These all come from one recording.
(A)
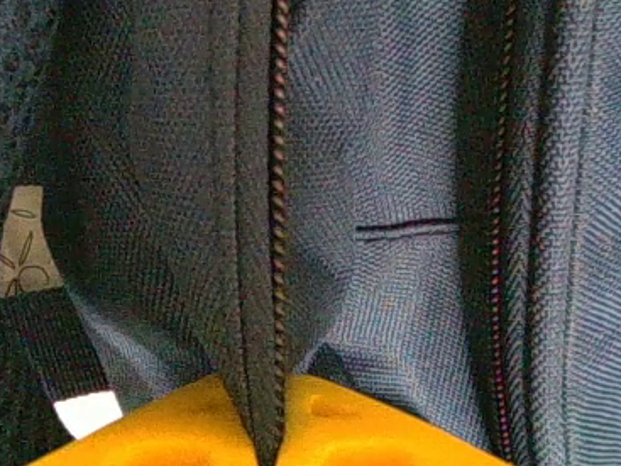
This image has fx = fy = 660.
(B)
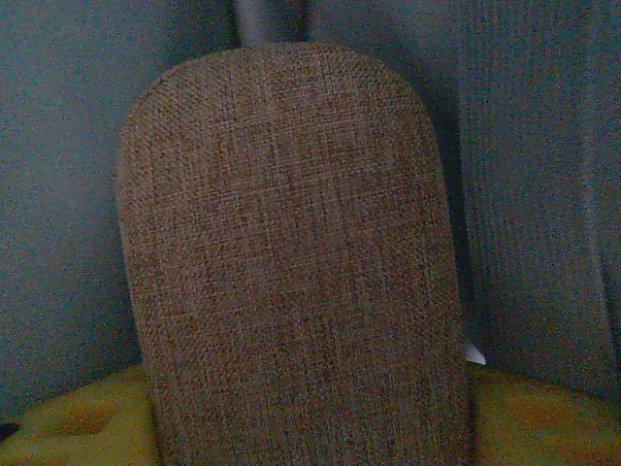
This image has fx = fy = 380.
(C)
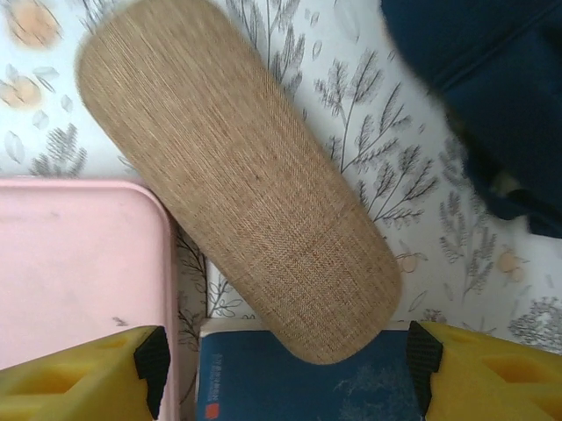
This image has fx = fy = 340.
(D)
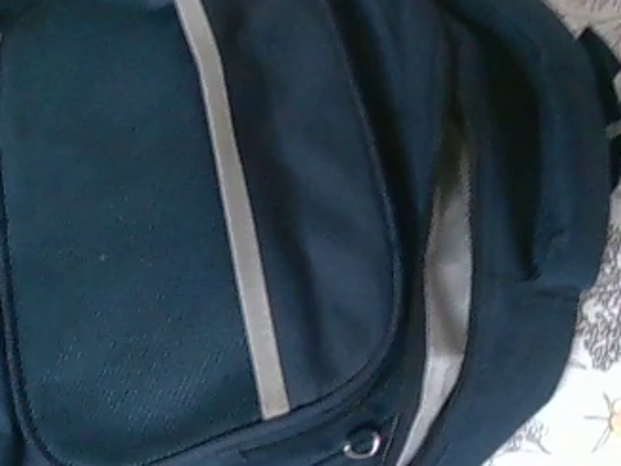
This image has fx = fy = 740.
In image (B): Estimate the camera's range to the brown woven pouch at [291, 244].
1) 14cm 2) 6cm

2

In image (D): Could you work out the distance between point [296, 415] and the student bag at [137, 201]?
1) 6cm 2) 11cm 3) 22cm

2

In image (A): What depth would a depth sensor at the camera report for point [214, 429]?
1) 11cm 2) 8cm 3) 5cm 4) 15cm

2

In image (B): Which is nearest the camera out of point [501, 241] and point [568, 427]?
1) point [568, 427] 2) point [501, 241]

1

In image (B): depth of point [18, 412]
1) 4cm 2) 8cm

2

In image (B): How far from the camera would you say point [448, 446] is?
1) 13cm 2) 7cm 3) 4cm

2

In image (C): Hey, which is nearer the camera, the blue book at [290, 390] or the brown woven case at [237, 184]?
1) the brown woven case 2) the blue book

1

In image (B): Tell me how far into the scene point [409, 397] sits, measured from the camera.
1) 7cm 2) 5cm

1

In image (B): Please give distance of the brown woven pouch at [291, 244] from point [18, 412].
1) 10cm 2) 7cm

2

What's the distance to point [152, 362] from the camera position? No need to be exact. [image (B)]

7cm

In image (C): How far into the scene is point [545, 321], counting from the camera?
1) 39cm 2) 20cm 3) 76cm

2

